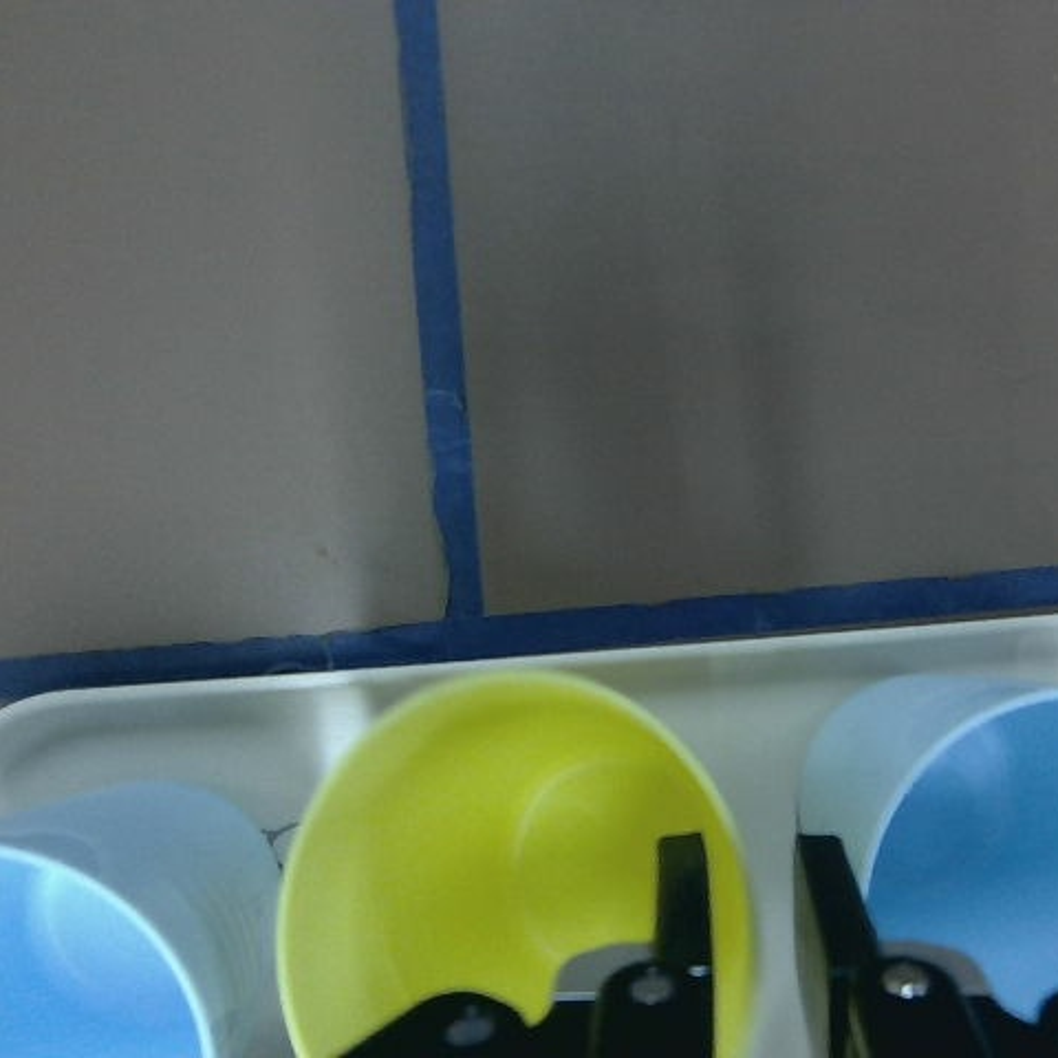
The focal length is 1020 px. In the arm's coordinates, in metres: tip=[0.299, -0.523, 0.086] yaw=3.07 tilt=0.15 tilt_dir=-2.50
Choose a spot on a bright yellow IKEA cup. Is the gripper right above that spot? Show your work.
Bright yellow IKEA cup: at (490, 884)
Going straight down, the gripper lands at: (743, 884)
Offset right in the picture ≈ -0.044 m
Offset up in the picture ≈ -0.014 m
Picture right, in the arm's axes = (cos(yaw), sin(yaw)) = (cos(3.07), sin(3.07)) = (-0.997, 0.072)
Picture up, in the arm's axes = (-sin(yaw), cos(yaw)) = (-0.072, -0.997)
Move = offset right × picture right + offset up × picture up = -0.044 × (-0.997, 0.072) + (-0.014) × (-0.072, -0.997) = (0.045, 0.011) m
Target = tip + move = (0.299, -0.523) + (0.045, 0.011) = (0.344, -0.512) m
Length of the move = √(0.045² + 0.011²) = 0.046 m
Lined up (within 0.02 m)? 0.046 ≥ 0.02, so no
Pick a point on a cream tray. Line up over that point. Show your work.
Cream tray: at (624, 675)
Going straight down, the gripper lands at: (743, 884)
Offset right in the picture ≈ -0.014 m
Offset up in the picture ≈ 0.023 m
Picture right, in the arm's axes = (cos(yaw), sin(yaw)) = (cos(3.07), sin(3.07)) = (-0.997, 0.072)
Picture up, in the arm's axes = (-sin(yaw), cos(yaw)) = (-0.072, -0.997)
Move = offset right × picture right + offset up × picture up = -0.014 × (-0.997, 0.072) + 0.023 × (-0.072, -0.997) = (0.012, -0.024) m
Target = tip + move = (0.299, -0.523) + (0.012, -0.024) = (0.311, -0.547) m
Length of the move = √(0.012² + (-0.024)²) = 0.027 m
Lined up before moving (within 0.02 m)? 0.027 ≥ 0.02, so no
